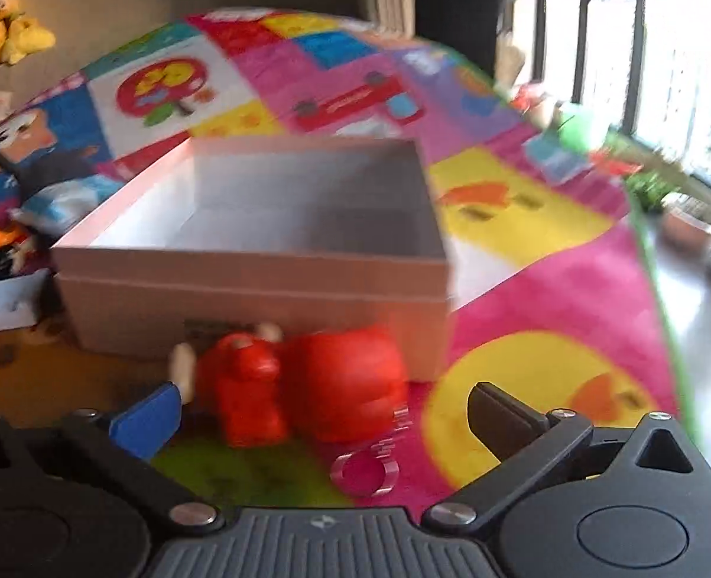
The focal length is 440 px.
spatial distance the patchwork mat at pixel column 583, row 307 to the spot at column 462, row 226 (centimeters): 12.7
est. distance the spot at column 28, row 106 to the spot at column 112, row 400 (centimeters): 54.1
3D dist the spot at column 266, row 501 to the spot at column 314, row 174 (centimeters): 26.4
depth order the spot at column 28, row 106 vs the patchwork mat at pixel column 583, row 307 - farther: spot at column 28, row 106
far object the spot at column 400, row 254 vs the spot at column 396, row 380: spot at column 400, row 254
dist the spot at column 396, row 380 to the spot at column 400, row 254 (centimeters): 15.4
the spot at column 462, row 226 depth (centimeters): 35.4
